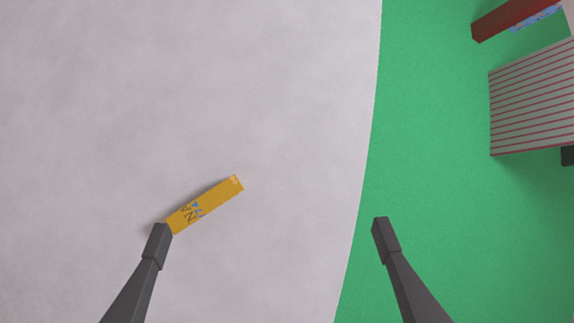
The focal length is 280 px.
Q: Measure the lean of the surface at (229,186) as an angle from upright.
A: approximately 90°
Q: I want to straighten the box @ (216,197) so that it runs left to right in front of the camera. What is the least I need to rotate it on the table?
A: approximately 34°
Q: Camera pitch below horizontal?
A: approximately 75°
